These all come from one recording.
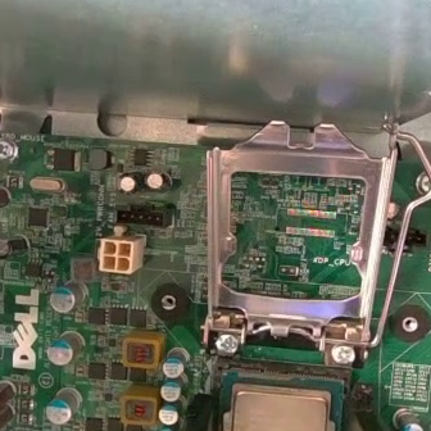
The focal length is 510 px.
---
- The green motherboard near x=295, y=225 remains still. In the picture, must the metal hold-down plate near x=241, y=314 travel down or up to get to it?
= up
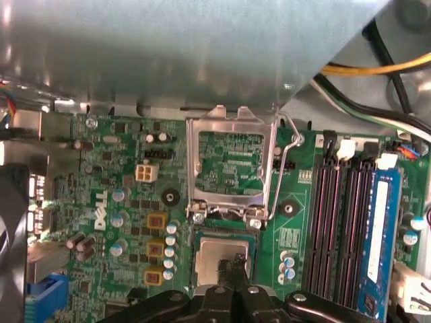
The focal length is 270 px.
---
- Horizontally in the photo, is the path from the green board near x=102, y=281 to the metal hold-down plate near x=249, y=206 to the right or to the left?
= right
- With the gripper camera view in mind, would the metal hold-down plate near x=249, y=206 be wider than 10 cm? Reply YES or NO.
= NO
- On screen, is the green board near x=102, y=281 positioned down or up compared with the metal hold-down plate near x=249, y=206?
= down
